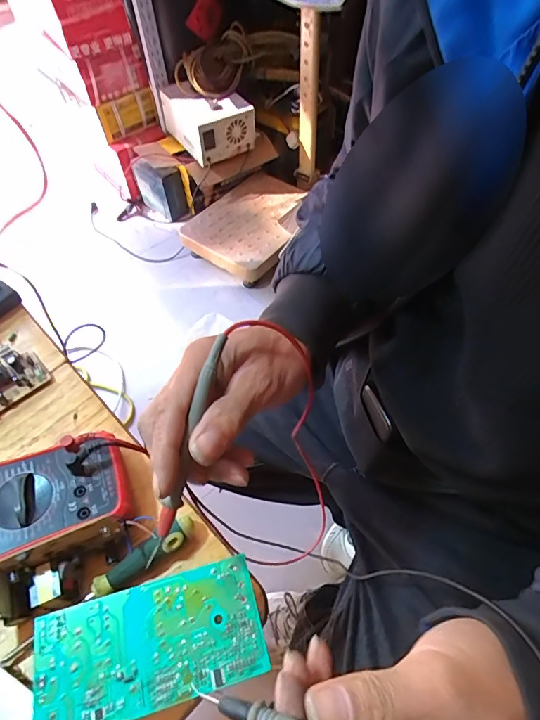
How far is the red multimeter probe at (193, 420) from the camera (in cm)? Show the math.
Endpoints: (222, 333), (153, 560)
Actual span ≈ 14.2 cm
Span in the image = √((222 - 153)² + (560 - 333)²) = 237 px
Focal length ≈ 420 px
Distance from the camera = focal length × actual span / span in the image = 420 × 14.2 / 237 = 25.2 cm
